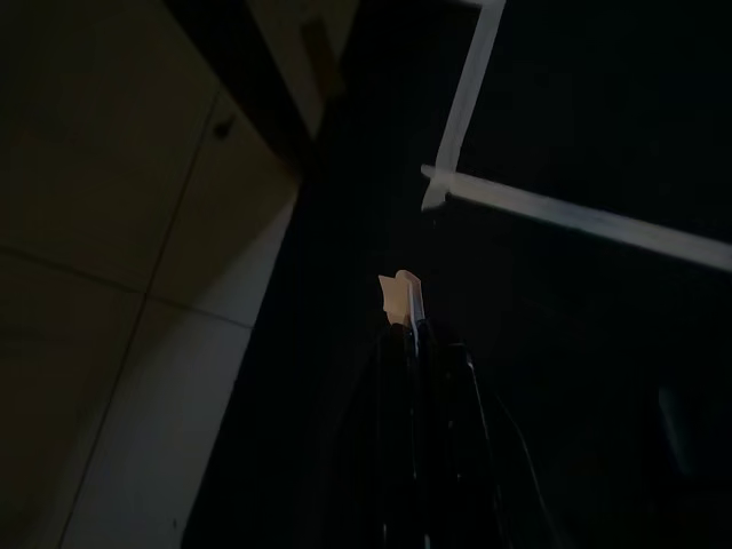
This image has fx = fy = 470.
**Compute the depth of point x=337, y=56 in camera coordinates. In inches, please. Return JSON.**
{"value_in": 29}

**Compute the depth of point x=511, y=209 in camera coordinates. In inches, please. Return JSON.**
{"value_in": 27}

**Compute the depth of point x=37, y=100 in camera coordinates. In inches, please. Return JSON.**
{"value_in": 32}

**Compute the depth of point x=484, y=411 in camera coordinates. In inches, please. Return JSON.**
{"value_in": 3}

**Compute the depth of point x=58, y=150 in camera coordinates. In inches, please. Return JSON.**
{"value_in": 32}

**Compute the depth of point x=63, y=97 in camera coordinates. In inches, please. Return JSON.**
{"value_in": 32}

